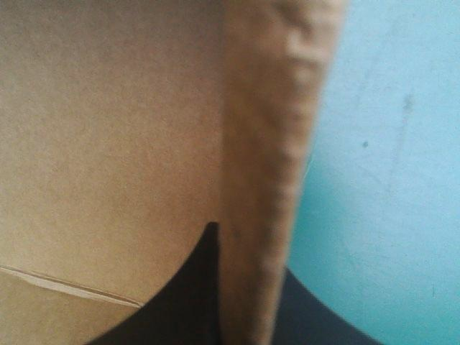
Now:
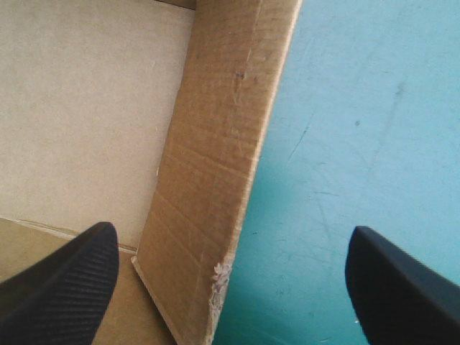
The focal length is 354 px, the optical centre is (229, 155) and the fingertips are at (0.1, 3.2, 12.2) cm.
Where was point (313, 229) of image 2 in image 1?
[337, 262]
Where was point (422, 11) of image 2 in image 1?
[418, 19]
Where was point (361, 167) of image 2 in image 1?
[378, 189]
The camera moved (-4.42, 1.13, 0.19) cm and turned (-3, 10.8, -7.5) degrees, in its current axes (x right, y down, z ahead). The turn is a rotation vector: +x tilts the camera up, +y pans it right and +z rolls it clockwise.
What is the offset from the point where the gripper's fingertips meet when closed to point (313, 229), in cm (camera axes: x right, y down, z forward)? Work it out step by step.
In image 1: (337, 262)
Lens distortion: small
Without the rotation = (337, 262) rotated by (3, -10.8, 7.5) degrees = (254, 247)
Parallax in x = 254 − 313 = -59 px
Pixels from centre = 254 − 229 = 25 px
Depth = (focal length × move right − pixels from centre × move ahead) ÷ parallax = (354 × (-4.42) − 25 × 0.19) ÷ (-59) = (-1564.68 − 4.75) ÷ (-59) = -1569.43 ÷ (-59) = 26.6 cm
Right of the camera = (x − centre x) × depth ÷ focal length = (313 − 229) × 26.6 ÷ 354 = 6.3 cm
Down from the camera = (y − centre y) × depth ÷ focal length = (229 − 155) × 26.6 ÷ 354 = 5.6 cm
Offset = (right, down, depth) − fingertips = (6.3, 5.6, 26.6) − (0.1, 3.2, 12.2) = (6.2, 2.4, 14.4) cm
If I closed now, would that point be between the fingertips? no
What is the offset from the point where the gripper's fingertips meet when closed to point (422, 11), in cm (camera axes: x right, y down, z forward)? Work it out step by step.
In image 1: (418, 19)
Lens distortion: small
Without the rotation = (418, 19) rotated by (3, -10.8, 7.5) degrees = (358, 30)
Parallax in x = 358 − 422 = -64 px
Pixels from centre = 358 − 229 = 129 px
Depth = (focal length × move right − pixels from centre × move ahead) ÷ parallax = (354 × (-4.42) − 129 × 0.19) ÷ (-64) = (-1564.68 − 24.51) ÷ (-64) = -1589.19 ÷ (-64) = 24.8 cm
Right of the camera ≈ 13.4 cm
Down from the camera ≈ -9.9 cm
Offset = (right, down, depth) − fingertips = (13.4, -9.9, 24.8) − (0.1, 3.2, 12.2) = (13.3, -13.1, 12.6) cm
If I closed now, would that point be between the fingertips? no
